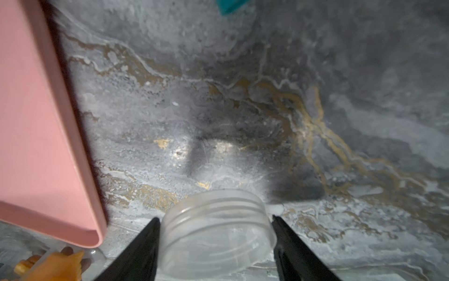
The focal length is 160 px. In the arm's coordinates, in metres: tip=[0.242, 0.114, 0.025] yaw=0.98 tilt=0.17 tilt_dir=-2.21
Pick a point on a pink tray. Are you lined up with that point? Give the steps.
Pink tray: at (49, 195)
Where the gripper would land: (223, 200)
Error right in the image ≈ -0.169 m
Error up in the image ≈ -0.028 m, after correcting for the viewing angle (in raw pixels, the point is above the landing spot)
Image right, in the arm's axes = (cos(yaw), sin(yaw)) = (cos(0.98), sin(0.98)) = (0.557, 0.830)
Image up, in the arm's axes = (-sin(yaw), cos(yaw)) = (-0.830, 0.557)
Move = error right * image right + error up * image up = -0.169 * (0.557, 0.830) + (-0.028) * (-0.830, 0.557) = (-0.071, -0.156) m
New position = tip + move = (0.242, 0.114) + (-0.071, -0.156) = (0.171, -0.042) m
Length of the move = sqrt((-0.071)^2 + (-0.156)^2) = 0.171 m
Lined up (within 0.02 m)? 0.171 >= 0.02, so no
